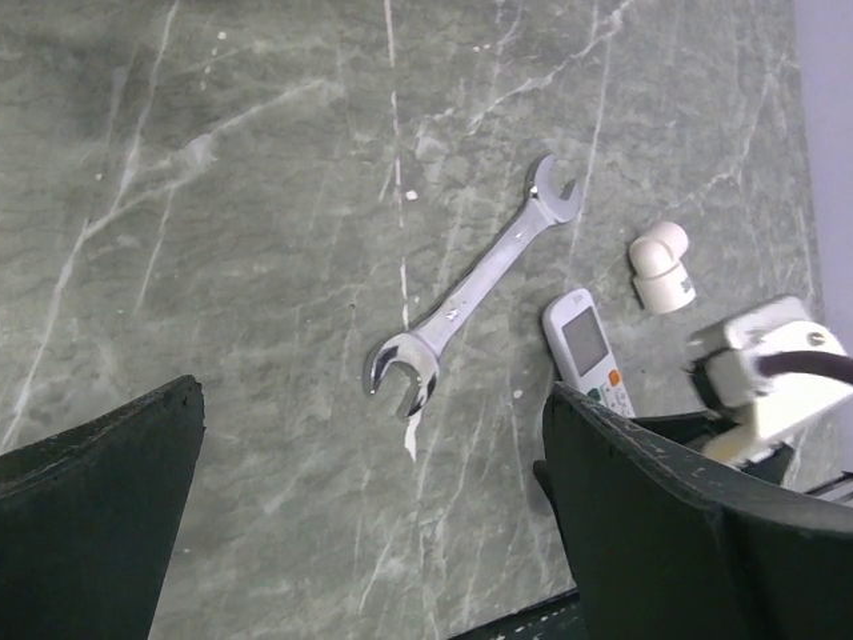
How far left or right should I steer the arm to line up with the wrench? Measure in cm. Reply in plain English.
About 1.4 centimetres to the right.
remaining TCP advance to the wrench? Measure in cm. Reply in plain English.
11.0 centimetres along the approach axis.
